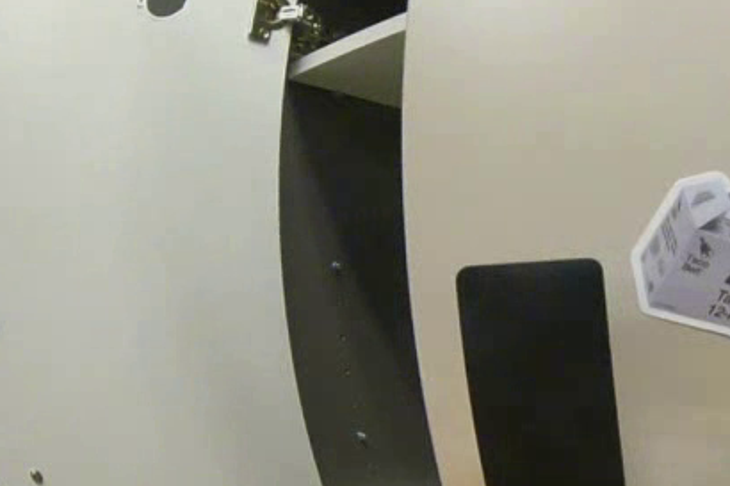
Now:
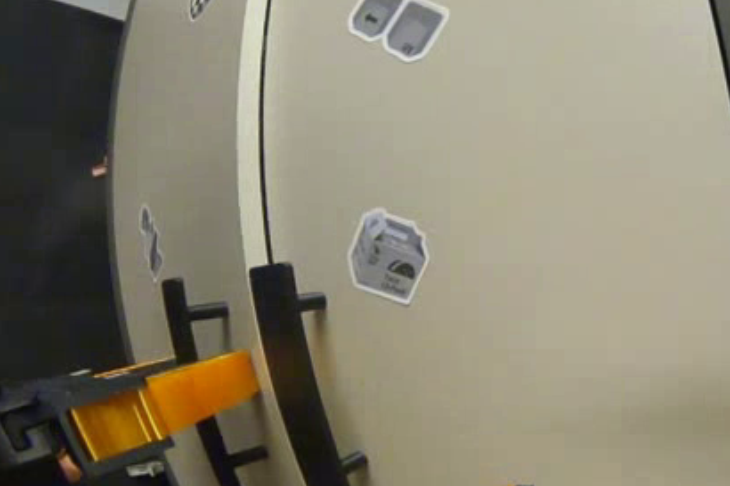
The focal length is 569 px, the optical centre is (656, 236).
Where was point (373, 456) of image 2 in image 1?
out of view
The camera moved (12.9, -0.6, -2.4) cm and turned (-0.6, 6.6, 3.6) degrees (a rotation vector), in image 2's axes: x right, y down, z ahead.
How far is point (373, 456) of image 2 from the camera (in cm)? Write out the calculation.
In image 1: out of view, so can't triangulate
Estimated depth ≈ 25.2 cm
